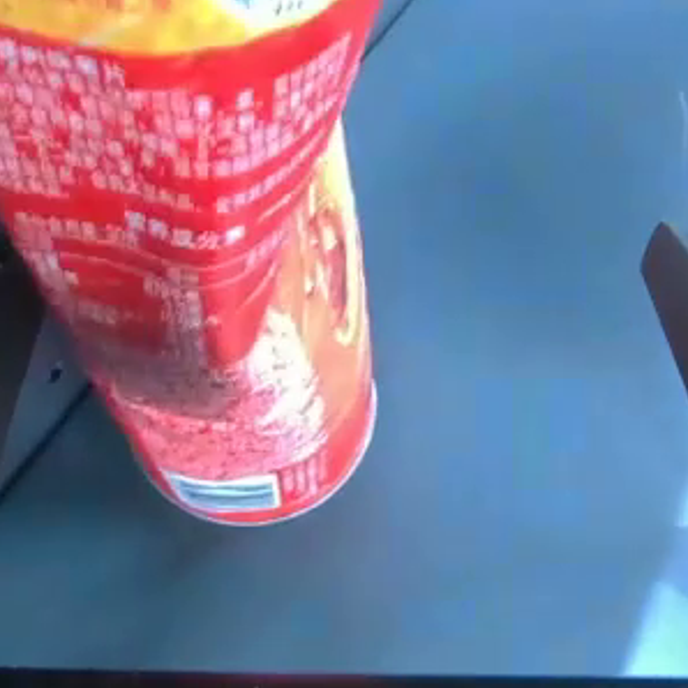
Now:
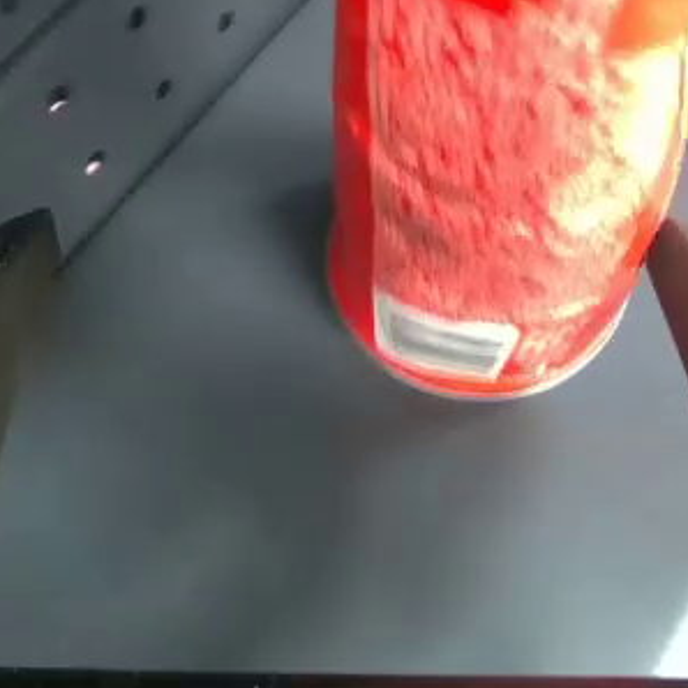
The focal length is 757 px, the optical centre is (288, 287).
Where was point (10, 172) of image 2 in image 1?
out of view
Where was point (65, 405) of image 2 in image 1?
[19, 614]
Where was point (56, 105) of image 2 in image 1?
hidden
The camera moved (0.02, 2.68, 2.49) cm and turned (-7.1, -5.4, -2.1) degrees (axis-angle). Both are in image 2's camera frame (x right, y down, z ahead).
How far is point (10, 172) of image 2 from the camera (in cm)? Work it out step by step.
Match in image 1: out of view, so can't triangulate
Depth ≈ 15.3 cm
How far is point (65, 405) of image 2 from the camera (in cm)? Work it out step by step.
Match in image 1: (19, 614)
Lens distortion: small
With the camera's turn undone = (19, 614) rotated by (7.1, 5.4, 2.1) degrees = (97, 492)
Parallax in y = 492 − 405 = 87 px
Pixels from centre = 492 − 287 = 205 px
Depth = (focal length × move down − pixels from centre × move ahead) ÷ parallax = (757 × 2.68 − 205 × 2.49) ÷ 87 = (2028.76 − 510.45) ÷ 87 = 1518.31 ÷ 87 = 17.5 cm
